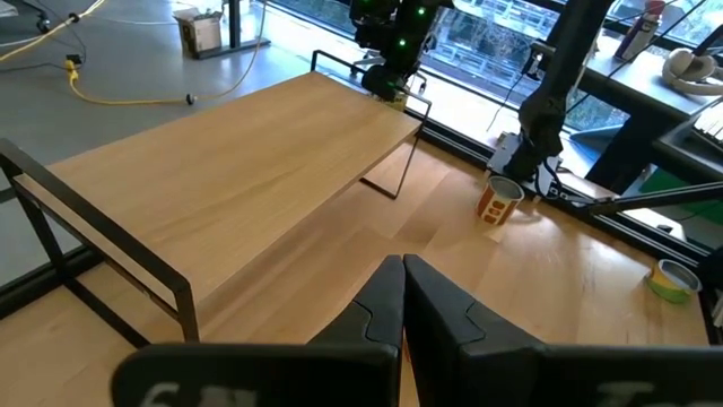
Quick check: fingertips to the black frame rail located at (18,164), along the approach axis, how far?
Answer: 16.4 centimeters
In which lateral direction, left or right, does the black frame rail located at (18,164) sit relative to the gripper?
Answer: Left
